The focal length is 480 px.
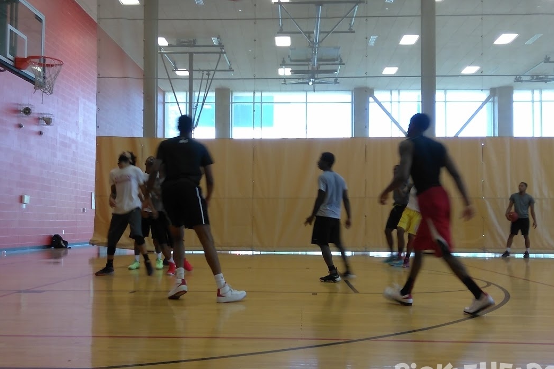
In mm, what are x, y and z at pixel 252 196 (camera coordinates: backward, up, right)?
(-11689, -303, -586)

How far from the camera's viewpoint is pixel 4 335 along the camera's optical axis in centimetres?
310

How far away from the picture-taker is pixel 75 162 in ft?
46.5

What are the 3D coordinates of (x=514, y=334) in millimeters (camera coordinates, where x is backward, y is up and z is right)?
(-3255, -1005, 1590)

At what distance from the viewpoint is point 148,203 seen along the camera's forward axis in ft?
17.0

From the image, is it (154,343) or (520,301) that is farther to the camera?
(520,301)

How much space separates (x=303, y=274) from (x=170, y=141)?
346 cm

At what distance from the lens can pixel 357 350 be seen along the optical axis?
9.29ft

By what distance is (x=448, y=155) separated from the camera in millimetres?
4169

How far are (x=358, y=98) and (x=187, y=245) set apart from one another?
5444 millimetres

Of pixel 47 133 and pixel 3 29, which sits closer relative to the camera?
pixel 3 29

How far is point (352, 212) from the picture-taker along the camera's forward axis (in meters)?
11.6

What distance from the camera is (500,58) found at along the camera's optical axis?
1198cm

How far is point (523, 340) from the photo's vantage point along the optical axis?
3.09m

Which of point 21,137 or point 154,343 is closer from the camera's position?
point 154,343

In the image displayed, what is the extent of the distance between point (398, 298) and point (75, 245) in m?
12.0

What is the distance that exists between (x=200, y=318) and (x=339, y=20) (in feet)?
31.5

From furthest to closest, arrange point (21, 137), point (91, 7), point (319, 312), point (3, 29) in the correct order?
point (91, 7), point (21, 137), point (3, 29), point (319, 312)

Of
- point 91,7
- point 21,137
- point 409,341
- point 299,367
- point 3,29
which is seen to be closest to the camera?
point 299,367

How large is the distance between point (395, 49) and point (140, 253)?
757 centimetres

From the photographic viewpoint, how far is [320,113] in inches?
463

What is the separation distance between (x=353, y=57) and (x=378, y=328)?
369 inches

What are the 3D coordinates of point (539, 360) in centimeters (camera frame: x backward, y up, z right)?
(-266, -96, 143)
